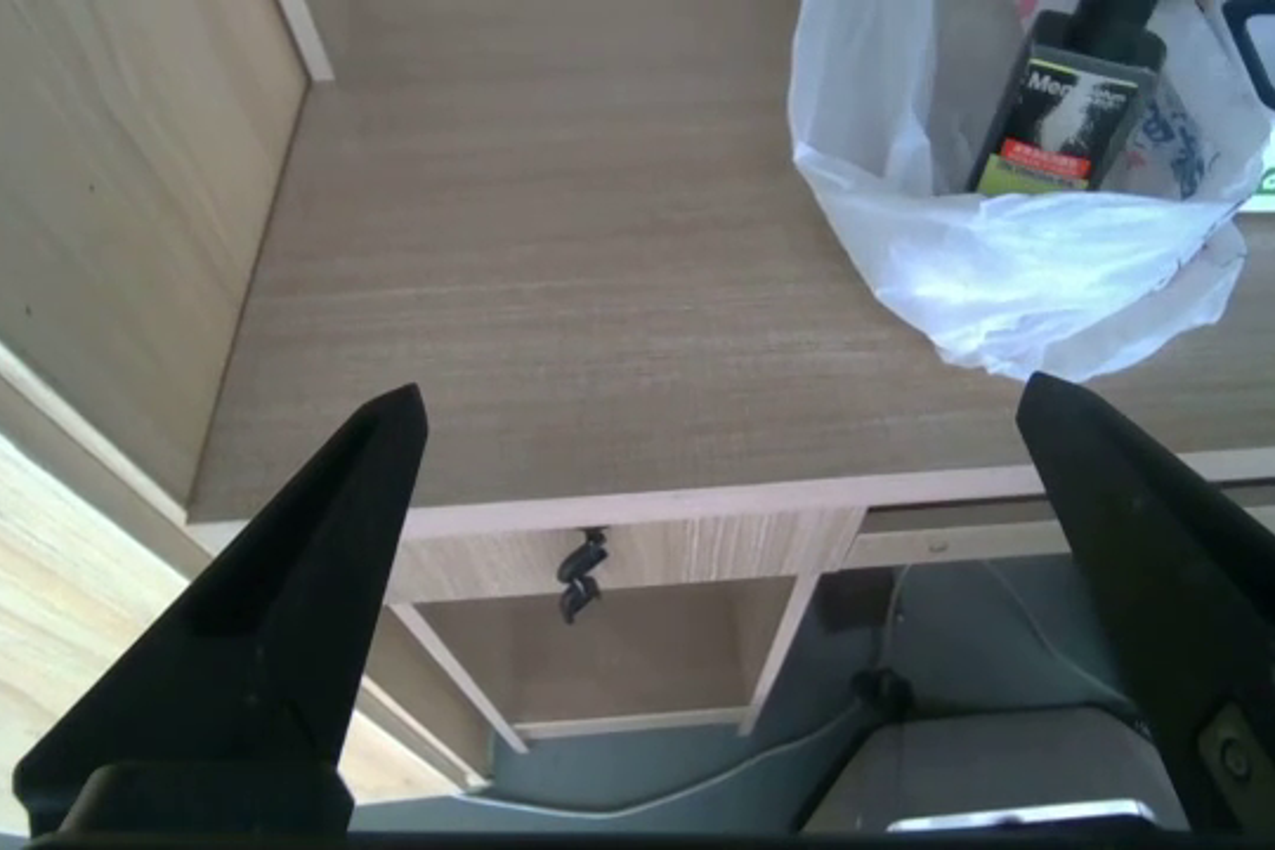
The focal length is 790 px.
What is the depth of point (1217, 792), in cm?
8.5
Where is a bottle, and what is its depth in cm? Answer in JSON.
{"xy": [1084, 74], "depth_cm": 36.1}
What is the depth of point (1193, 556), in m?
0.088
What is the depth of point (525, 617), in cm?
92.5
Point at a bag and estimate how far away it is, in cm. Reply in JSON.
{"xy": [1042, 282], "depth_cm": 33.5}
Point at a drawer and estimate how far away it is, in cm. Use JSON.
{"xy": [766, 544], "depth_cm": 44.2}
